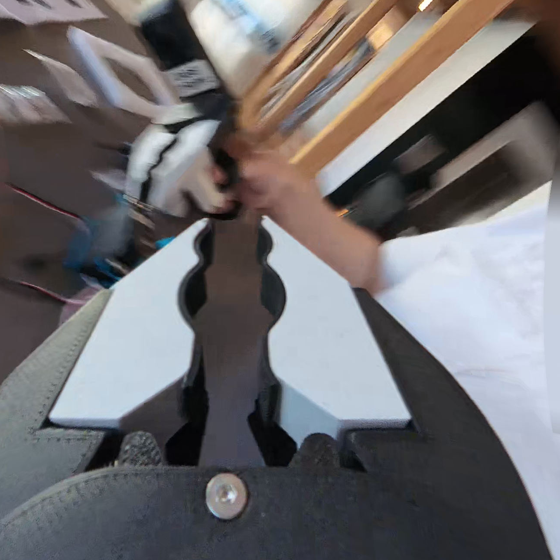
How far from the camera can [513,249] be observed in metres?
0.30

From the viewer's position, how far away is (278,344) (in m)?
0.08

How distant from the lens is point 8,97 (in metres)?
0.24

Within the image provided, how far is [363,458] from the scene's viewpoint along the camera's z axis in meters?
0.06

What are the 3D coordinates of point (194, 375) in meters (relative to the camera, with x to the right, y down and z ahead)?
(-0.018, 0.019, 0.072)

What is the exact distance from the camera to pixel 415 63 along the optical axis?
2169 mm

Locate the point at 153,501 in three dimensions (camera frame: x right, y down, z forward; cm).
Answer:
(-1.8, 3.1, 5.1)

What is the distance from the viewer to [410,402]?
0.07 meters

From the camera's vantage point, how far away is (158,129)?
0.30 m

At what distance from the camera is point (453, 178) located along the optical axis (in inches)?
172.08

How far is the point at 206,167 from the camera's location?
273 mm

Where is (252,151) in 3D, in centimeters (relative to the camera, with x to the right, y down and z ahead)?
(-2.9, -12.4, 32.1)
